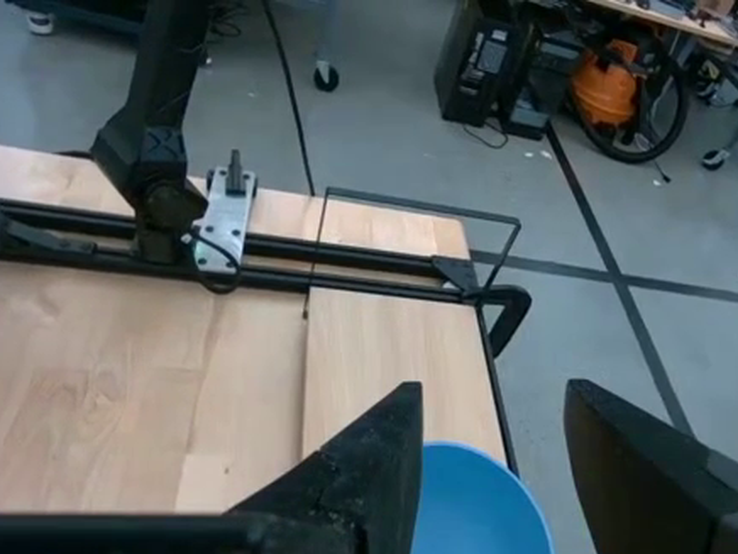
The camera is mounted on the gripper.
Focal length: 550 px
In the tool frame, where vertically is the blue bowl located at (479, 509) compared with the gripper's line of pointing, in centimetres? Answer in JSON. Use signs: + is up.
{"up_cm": -22.5}
